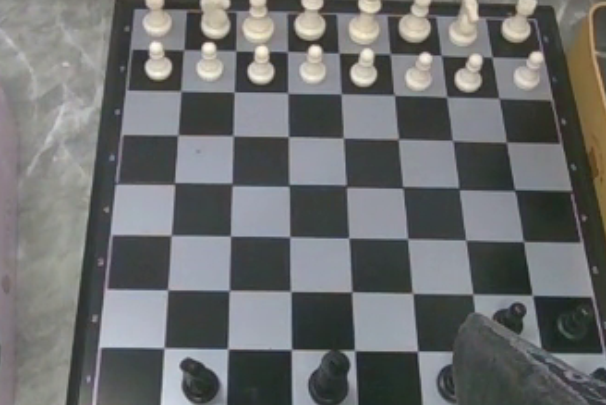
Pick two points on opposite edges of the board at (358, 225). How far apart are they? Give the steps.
Physical size ≈ 27.8 cm
Endpoints: (89, 221), (600, 229)
Apparent size = sqrt((600 - 89)^2 + (229 - 221)^2) = 511 px
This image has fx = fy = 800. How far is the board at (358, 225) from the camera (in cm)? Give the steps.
Distance = focal length * physical size / apparent size = 800 * 27.8 / 511 = 43.5 cm
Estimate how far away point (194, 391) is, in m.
0.38
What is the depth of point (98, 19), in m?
0.52
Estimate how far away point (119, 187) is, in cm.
44.0
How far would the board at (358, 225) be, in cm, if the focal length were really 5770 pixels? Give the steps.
Distance = focal length * physical size / apparent size = 5770 * 27.8 / 511 = 313.9 cm
